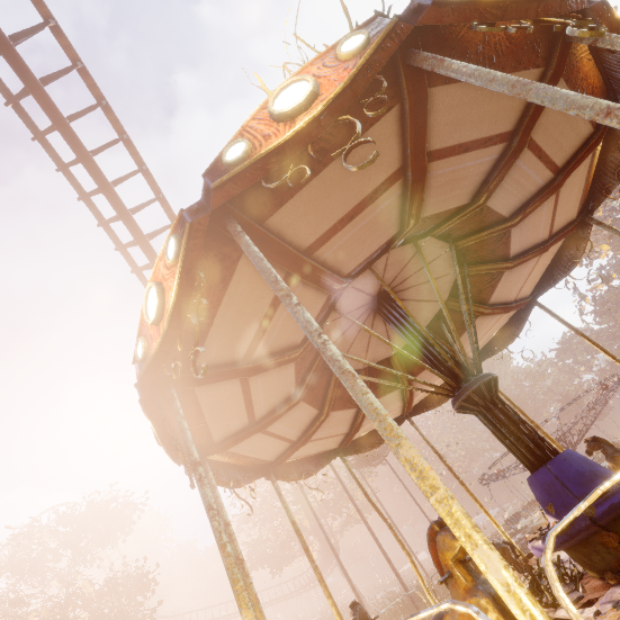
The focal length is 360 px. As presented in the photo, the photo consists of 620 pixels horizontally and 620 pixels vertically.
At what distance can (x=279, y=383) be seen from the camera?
4.90 m

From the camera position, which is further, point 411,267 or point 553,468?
point 411,267

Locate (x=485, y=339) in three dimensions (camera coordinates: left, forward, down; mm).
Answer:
(-3741, 7872, 648)

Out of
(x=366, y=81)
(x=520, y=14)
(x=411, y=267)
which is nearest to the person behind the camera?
(x=366, y=81)

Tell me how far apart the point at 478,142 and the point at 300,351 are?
120 inches

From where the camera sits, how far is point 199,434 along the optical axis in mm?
4826

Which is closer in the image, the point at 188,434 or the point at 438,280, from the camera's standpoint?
the point at 188,434

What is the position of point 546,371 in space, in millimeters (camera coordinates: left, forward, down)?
(-47684, 74564, 12750)

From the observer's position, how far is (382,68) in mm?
2978

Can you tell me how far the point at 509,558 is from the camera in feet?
19.3

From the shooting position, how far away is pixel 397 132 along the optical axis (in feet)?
10.8

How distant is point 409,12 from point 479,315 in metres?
5.35

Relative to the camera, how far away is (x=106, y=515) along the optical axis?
2584cm

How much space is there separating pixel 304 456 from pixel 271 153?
242 inches

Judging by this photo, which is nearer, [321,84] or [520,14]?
[321,84]

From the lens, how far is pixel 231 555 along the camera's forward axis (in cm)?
264

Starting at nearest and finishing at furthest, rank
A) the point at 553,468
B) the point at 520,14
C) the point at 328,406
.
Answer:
the point at 520,14 < the point at 553,468 < the point at 328,406

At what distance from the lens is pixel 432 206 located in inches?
166

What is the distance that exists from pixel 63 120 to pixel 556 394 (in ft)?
267

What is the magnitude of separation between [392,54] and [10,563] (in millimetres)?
33965

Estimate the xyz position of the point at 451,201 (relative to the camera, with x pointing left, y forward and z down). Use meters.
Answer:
(-1.64, 4.34, -1.25)

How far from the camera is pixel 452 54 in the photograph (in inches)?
126

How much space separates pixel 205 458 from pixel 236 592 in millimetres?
2789
